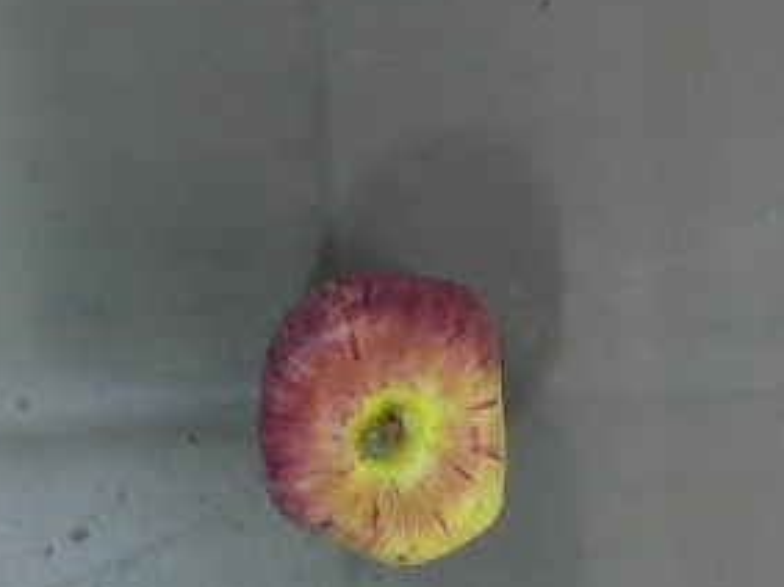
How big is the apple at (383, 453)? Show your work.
Actual span ≈ 6.6 cm
Opposite edges: (383, 275), (383, 560)
Span in the image = 560 − 275 = 285 px
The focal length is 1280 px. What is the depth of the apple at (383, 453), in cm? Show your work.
Distance from the camera = focal length × actual span ÷ span in the image = 1280 × 6.6 ÷ 285 = 29.6 cm
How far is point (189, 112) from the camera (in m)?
0.341
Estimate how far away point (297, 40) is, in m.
0.341
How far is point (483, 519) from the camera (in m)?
0.302
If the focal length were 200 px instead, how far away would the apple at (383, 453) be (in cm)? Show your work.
Distance from the camera = focal length × actual span ÷ span in the image = 200 × 6.6 ÷ 285 = 4.6 cm
